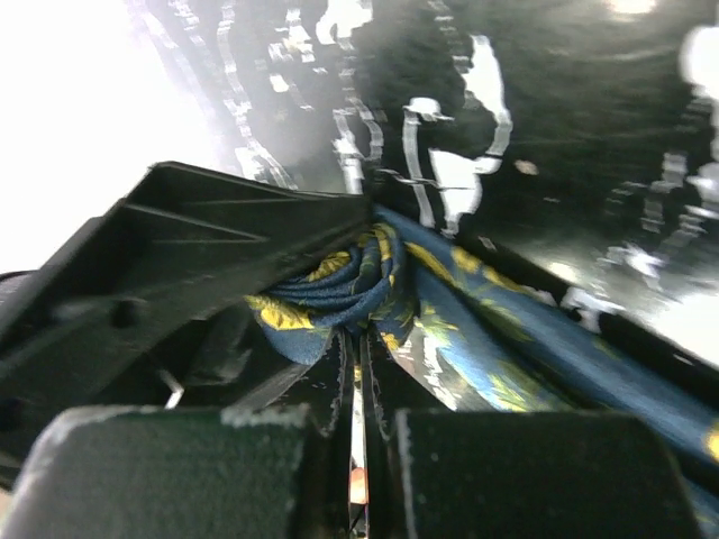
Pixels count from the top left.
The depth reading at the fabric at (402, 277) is 13.9 cm.
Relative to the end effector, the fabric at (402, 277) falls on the right.
